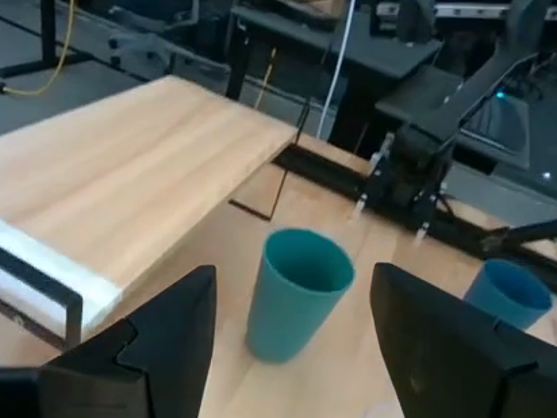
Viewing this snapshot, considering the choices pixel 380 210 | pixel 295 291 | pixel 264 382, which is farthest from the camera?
pixel 380 210

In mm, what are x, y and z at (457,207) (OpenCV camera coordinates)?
(333, -2, 841)

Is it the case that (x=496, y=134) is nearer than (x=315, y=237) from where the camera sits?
No

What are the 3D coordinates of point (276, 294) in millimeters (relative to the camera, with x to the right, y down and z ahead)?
(-2, 73, 376)

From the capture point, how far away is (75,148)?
38.6 cm

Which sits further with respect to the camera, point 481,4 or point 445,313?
point 481,4

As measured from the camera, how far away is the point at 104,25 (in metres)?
3.39

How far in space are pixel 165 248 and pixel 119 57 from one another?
10.550 feet

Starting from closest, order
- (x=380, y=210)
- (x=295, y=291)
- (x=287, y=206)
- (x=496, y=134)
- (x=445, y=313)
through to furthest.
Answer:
1. (x=445, y=313)
2. (x=295, y=291)
3. (x=287, y=206)
4. (x=380, y=210)
5. (x=496, y=134)

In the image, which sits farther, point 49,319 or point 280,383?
point 280,383

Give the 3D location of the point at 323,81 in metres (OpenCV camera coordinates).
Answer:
(0.112, -0.322, 1.123)

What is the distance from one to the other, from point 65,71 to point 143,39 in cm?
69.5

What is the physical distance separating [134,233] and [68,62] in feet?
9.91

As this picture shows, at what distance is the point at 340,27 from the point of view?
1148 millimetres

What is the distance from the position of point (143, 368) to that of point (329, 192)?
710 millimetres

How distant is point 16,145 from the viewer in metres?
0.36

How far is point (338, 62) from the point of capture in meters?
1.05

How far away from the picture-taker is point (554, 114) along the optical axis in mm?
3376

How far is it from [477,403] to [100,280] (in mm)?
255

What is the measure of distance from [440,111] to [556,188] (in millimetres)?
3023

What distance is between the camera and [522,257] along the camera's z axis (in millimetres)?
747

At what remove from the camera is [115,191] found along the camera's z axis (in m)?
0.35

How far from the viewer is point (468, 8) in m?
0.43
